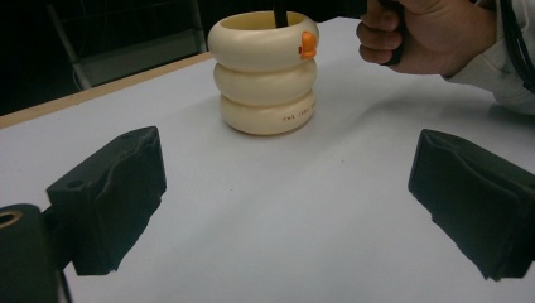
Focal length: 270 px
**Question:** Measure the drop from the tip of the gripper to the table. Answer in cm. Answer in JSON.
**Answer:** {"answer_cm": 8.6}

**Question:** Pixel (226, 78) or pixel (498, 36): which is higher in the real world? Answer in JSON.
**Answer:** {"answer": "pixel (498, 36)"}

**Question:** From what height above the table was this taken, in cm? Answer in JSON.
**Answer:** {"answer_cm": 15.5}

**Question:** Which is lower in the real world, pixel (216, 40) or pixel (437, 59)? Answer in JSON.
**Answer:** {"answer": "pixel (437, 59)"}

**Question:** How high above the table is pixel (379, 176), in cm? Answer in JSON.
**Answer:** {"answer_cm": 0.0}

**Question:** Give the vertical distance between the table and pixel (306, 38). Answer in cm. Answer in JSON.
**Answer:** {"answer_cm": 9.2}

